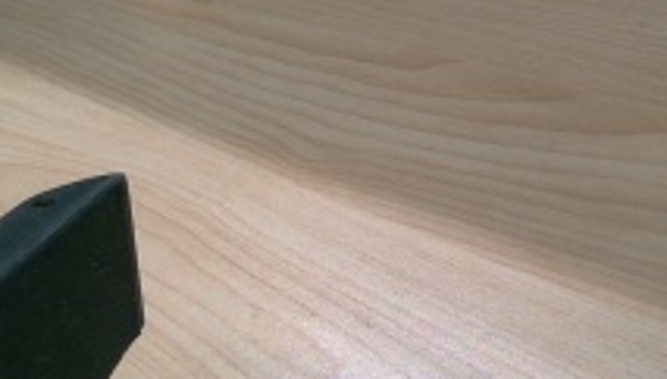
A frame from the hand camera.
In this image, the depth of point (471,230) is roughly 23cm.
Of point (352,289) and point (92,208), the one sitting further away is point (352,289).
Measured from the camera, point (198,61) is 35cm away.
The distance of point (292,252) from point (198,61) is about 16cm.
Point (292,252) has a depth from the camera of 23cm.
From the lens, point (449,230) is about 23cm away.
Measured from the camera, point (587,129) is 26cm away.
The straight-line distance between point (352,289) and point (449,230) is 4cm.
